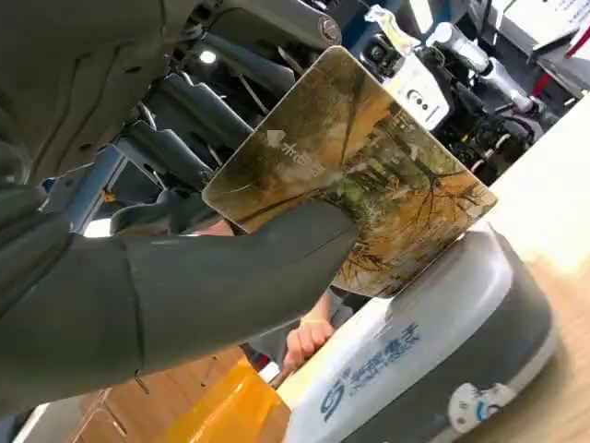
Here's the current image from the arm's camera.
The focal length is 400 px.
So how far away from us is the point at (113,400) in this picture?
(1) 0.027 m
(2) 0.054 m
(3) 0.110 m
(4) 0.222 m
4
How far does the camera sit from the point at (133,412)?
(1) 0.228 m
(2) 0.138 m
1
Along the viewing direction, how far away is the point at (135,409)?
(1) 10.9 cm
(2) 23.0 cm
2
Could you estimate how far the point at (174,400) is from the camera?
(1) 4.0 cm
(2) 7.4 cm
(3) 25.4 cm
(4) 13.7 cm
3
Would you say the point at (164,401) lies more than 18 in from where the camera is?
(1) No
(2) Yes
1
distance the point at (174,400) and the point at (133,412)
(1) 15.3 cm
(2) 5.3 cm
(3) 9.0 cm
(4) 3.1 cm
4
